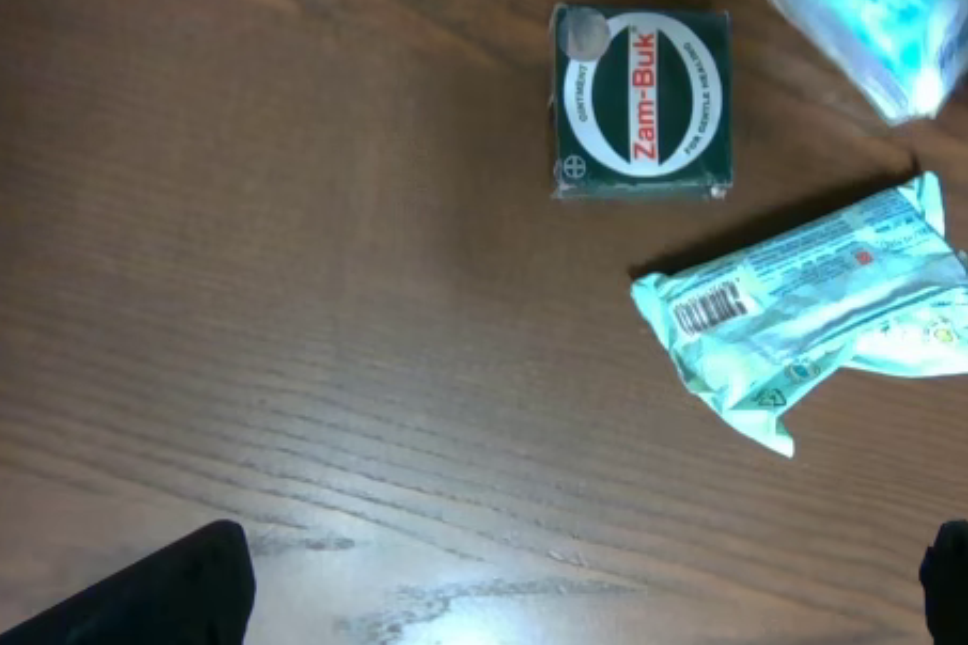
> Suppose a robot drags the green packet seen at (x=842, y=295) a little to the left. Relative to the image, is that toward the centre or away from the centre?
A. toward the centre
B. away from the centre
A
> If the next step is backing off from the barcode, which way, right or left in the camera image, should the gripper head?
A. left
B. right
A
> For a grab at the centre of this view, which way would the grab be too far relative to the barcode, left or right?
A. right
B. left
B
